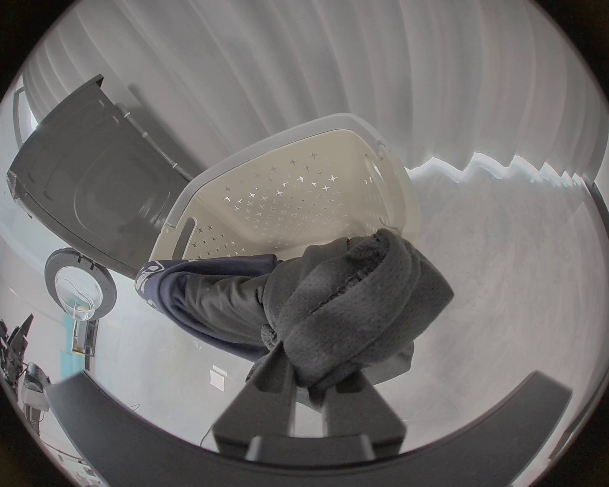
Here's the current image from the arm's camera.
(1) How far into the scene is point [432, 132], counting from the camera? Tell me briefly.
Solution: Point [432, 132] sits about 390 millimeters away.
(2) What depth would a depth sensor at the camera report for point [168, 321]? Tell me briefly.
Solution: 638 millimeters from the camera.
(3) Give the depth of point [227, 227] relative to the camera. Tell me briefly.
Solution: Close to 410 millimeters.
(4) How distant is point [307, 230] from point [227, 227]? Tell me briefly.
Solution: Approximately 220 millimeters.
